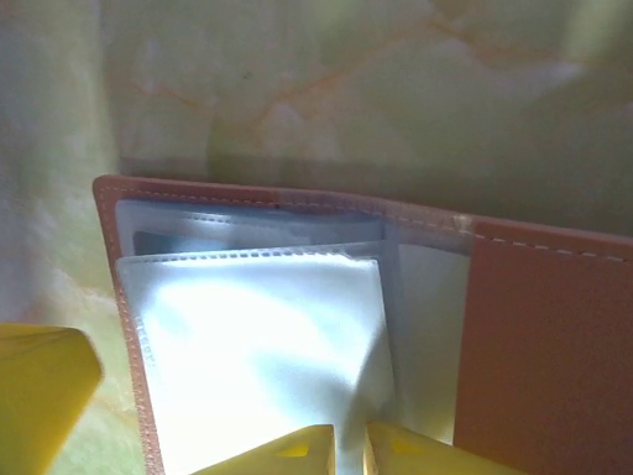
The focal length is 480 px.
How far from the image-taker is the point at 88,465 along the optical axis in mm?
196

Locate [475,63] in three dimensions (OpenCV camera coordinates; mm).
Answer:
(25, -27, 75)

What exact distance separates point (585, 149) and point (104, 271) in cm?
13.3

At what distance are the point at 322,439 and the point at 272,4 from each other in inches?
3.12

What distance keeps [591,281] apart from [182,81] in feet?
0.299

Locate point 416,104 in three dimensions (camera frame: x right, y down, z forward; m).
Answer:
(0.017, -0.022, 0.081)

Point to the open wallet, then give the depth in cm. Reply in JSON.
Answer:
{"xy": [597, 369], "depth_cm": 6.8}

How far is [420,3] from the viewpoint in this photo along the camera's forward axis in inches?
3.03

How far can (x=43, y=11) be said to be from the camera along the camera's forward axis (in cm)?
13.0

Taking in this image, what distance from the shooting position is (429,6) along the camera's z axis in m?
0.076

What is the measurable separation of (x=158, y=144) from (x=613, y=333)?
0.103 m

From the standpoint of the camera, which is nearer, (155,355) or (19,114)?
(155,355)

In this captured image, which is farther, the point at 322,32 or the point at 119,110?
the point at 119,110

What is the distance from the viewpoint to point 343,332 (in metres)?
0.093

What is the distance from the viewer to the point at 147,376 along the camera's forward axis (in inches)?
5.26

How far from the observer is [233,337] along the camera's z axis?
110mm

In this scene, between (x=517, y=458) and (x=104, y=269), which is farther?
(x=104, y=269)

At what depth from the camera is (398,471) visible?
0.068 meters
